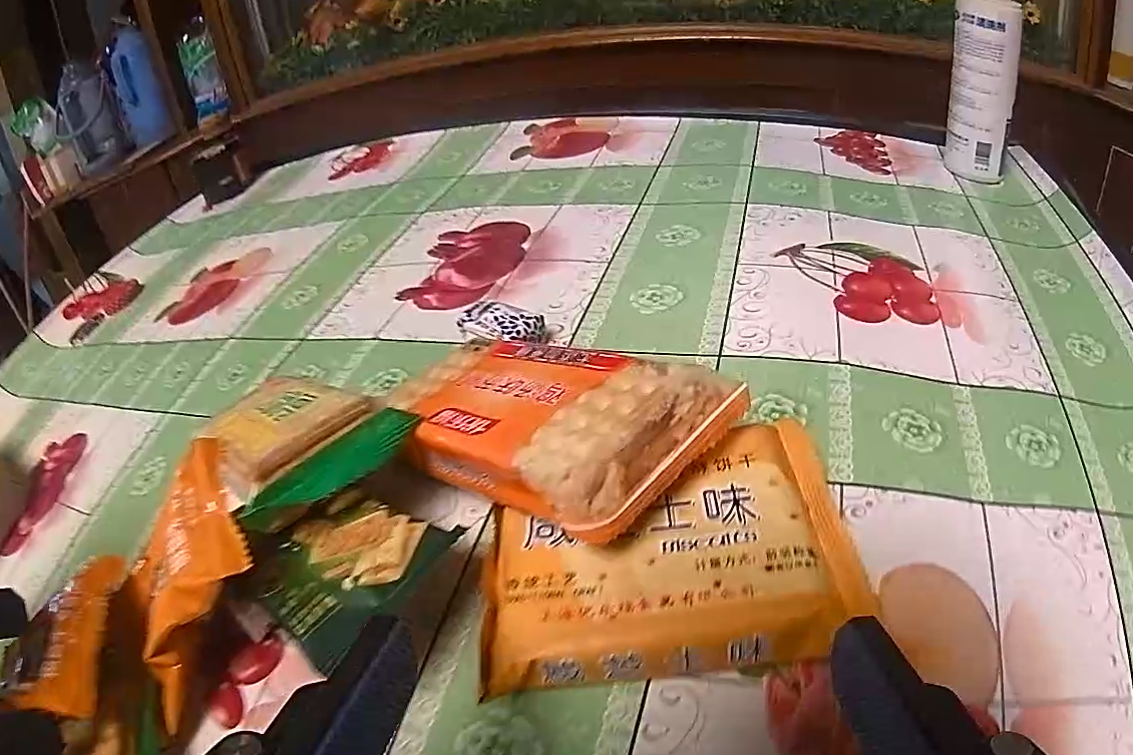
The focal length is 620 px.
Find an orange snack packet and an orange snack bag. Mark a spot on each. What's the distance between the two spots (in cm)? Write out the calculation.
Orange snack packet: at (741, 572), depth ≈ 14.3 cm
Orange snack bag: at (568, 436), depth ≈ 15.0 cm
Offset across the image ≈ 5.2 cm
Depth offset = 15.0 − 14.3 = 0.7 cm
Total distance = √(offset across the image² + depth offset²) = √(5.2² + 0.7²) = 5.2 cm
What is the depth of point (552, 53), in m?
0.943
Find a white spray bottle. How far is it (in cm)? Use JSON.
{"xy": [986, 11], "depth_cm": 25.5}
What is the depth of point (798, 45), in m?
0.857
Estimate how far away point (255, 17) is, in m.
0.972
